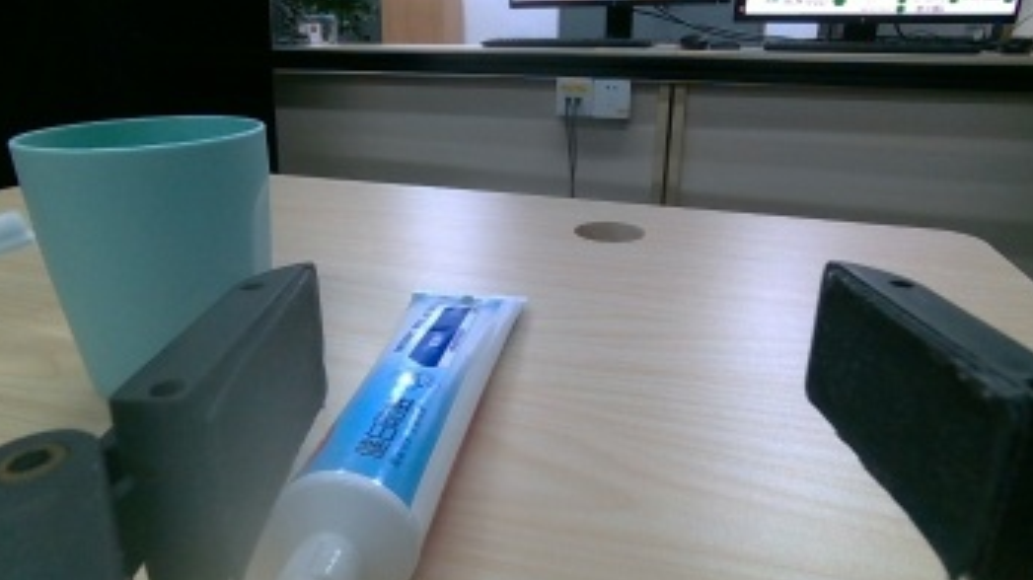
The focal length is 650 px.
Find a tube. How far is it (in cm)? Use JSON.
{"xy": [356, 504], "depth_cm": 14.9}
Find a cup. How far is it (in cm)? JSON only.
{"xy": [143, 190], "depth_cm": 21.1}
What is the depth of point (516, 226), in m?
0.472
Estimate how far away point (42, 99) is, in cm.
106.0
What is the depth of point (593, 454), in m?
0.220
